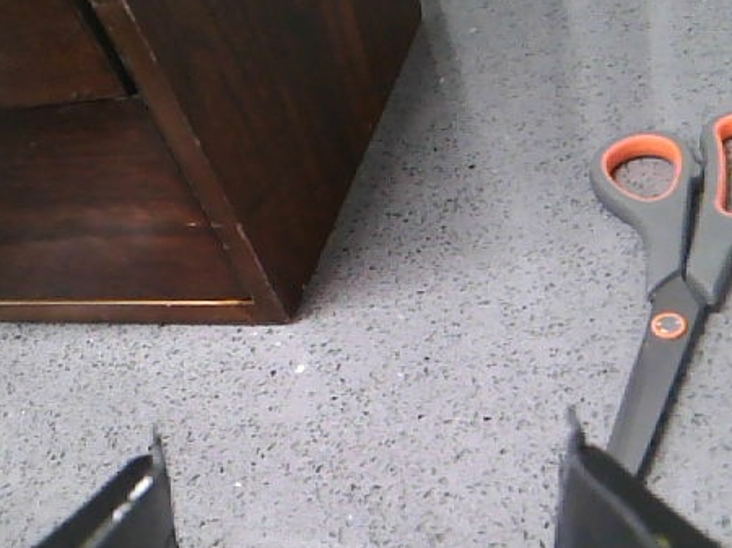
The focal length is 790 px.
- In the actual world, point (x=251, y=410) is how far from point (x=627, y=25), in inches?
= 11.3
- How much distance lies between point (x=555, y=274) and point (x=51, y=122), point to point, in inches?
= 7.6
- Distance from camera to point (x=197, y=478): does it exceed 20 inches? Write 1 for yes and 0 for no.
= 0
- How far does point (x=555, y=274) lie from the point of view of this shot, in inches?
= 12.3
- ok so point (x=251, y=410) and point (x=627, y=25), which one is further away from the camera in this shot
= point (x=627, y=25)
